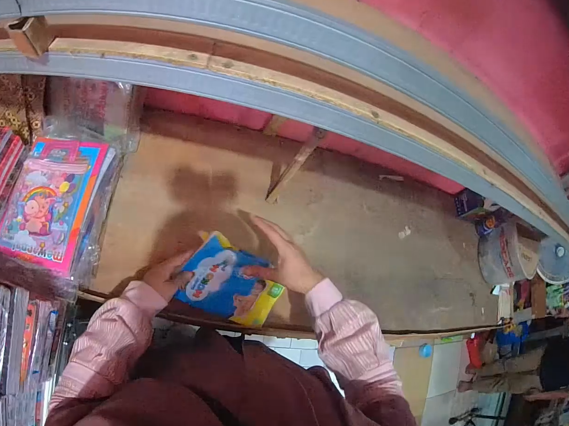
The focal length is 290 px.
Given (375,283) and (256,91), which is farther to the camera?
(375,283)

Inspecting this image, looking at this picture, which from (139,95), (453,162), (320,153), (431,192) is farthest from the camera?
(431,192)

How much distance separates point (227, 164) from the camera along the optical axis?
68.0 centimetres

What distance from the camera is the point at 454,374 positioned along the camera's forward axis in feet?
5.153

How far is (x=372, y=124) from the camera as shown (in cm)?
26.7

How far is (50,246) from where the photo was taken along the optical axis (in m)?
0.398

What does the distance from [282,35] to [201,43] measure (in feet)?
0.312

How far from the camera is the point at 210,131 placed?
2.248 feet

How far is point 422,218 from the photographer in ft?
2.846

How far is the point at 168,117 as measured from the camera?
25.34 inches

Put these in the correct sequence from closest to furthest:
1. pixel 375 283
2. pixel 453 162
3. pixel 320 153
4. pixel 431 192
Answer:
1. pixel 453 162
2. pixel 375 283
3. pixel 320 153
4. pixel 431 192

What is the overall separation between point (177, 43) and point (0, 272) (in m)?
0.546

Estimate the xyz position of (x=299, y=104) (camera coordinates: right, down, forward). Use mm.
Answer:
(17, -99, 251)

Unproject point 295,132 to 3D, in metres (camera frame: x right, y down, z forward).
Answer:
(0.034, -0.217, 0.753)

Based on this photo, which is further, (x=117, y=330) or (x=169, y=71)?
(x=117, y=330)

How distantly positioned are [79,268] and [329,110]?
1.661 ft

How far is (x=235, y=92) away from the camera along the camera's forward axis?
0.773 feet

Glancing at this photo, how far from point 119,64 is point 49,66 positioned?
0.272 feet

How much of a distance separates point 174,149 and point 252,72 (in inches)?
18.85

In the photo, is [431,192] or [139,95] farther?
[431,192]

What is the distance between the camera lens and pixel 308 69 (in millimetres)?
259

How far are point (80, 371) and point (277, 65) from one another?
1.452ft

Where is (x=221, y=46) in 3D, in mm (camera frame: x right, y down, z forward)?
(-51, -155, 227)
